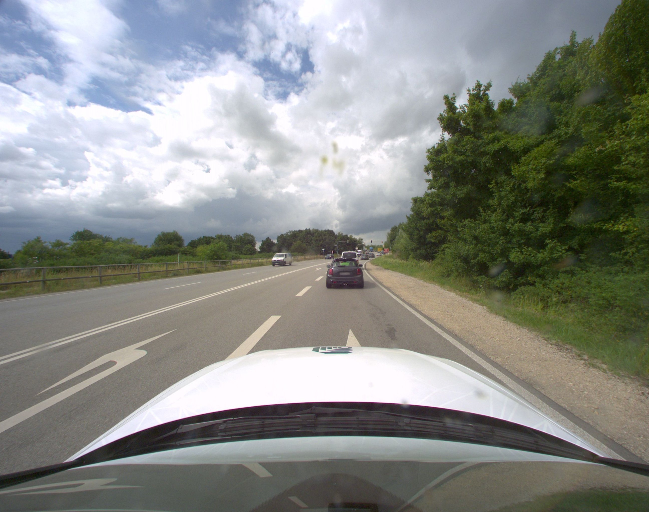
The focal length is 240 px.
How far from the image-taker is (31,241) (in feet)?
100

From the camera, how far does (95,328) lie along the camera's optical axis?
17.2 feet

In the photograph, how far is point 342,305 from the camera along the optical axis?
7289 millimetres

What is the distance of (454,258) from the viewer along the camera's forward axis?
41.7 ft

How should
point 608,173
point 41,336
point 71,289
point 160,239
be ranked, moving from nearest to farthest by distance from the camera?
point 41,336
point 608,173
point 71,289
point 160,239

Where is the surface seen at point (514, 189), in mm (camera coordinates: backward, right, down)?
(-9799, 7480, -2608)

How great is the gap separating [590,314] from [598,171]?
12.5 feet

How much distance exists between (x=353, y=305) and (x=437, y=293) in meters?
5.02

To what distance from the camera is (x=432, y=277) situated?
16.2 meters

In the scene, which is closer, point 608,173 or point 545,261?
point 608,173

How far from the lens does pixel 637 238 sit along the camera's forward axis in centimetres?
551

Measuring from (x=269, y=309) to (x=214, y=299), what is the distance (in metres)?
3.14

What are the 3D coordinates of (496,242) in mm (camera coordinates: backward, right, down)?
(-9435, 6494, -464)

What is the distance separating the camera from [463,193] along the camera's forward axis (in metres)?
11.1

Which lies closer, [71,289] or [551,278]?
[551,278]

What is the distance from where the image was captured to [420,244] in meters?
28.9

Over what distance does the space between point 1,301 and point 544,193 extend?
20006 millimetres

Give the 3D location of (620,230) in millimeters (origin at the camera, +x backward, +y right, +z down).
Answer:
(-5804, 6955, -570)

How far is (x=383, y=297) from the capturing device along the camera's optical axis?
853cm

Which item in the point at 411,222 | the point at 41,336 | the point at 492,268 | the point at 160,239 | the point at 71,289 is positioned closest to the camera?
the point at 41,336

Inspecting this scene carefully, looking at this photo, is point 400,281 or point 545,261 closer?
point 545,261

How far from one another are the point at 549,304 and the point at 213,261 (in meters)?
35.4

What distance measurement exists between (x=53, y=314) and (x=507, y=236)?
15.0 meters
